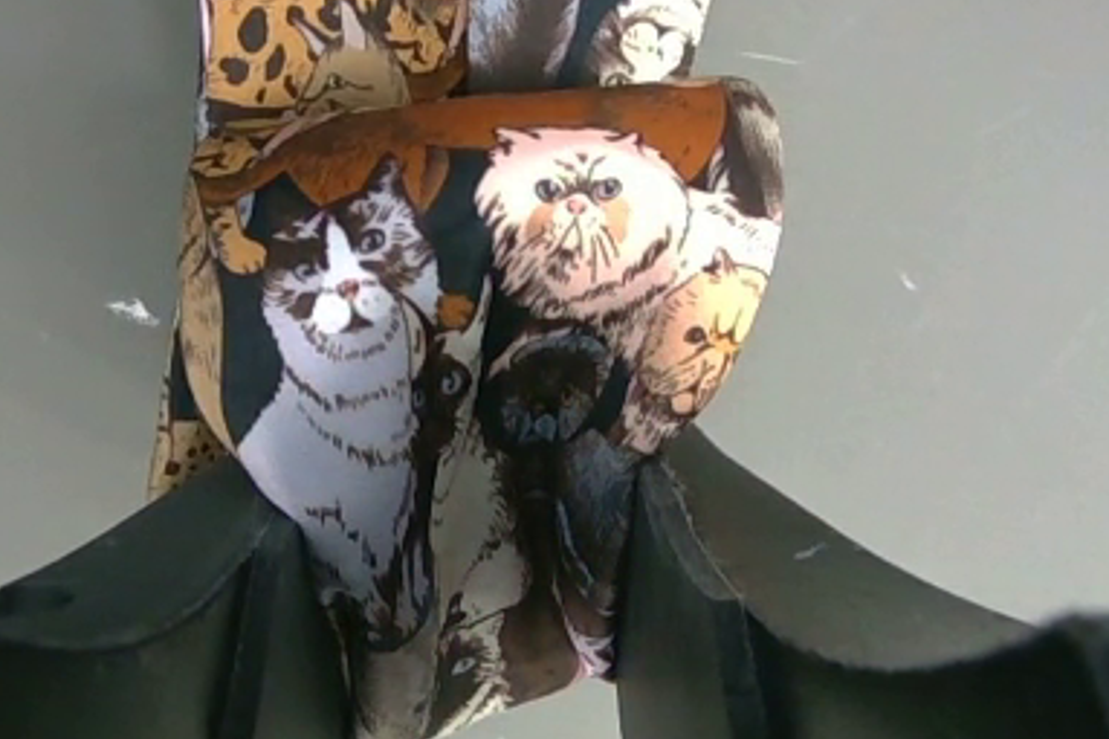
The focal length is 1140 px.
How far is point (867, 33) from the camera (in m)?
0.142
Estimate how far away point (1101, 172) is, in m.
0.148
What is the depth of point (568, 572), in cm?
11.7
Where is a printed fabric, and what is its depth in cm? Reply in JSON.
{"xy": [476, 259], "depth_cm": 9.6}
